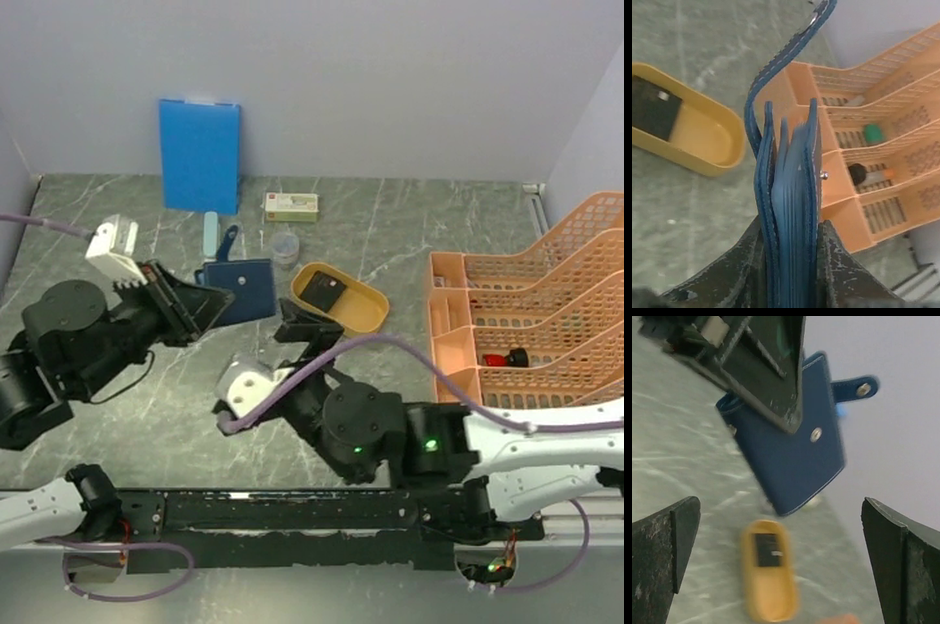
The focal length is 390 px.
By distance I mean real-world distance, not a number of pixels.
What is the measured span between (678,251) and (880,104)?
0.49 meters

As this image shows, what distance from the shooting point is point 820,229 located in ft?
0.41

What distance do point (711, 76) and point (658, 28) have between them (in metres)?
0.10

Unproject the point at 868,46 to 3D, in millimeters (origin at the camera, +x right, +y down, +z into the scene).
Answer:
(193, -246, 894)

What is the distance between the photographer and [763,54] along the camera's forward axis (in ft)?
2.48

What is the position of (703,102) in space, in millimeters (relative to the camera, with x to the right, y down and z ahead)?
(-119, -74, 576)

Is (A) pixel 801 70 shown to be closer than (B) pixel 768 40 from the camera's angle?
Yes

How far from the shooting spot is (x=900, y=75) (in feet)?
2.63

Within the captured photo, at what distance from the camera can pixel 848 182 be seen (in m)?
0.62

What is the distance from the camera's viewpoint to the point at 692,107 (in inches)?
22.91

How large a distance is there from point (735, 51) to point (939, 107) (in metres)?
0.41

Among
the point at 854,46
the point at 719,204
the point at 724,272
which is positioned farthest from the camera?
the point at 854,46

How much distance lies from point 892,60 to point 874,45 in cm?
14.0

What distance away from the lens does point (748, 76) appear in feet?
2.31

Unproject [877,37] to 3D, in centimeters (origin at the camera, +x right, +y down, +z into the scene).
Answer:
(20.8, -26.2, 87.6)

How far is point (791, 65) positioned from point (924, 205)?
0.40m

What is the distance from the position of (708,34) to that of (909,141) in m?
0.43

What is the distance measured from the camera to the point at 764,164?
0.380ft

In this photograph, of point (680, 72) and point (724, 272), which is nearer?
point (724, 272)

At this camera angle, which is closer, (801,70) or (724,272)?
(724,272)

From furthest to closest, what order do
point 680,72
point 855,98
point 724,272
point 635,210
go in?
point 855,98
point 680,72
point 635,210
point 724,272

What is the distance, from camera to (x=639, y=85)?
0.53 meters

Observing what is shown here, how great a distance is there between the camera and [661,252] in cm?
47.9
